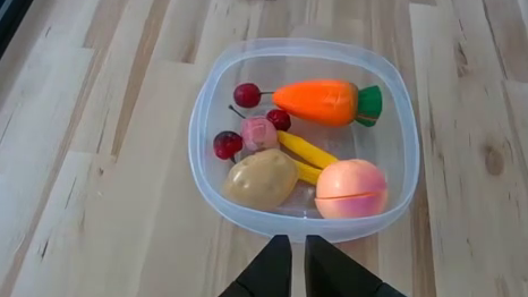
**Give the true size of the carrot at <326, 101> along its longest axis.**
approximately 8.8 cm

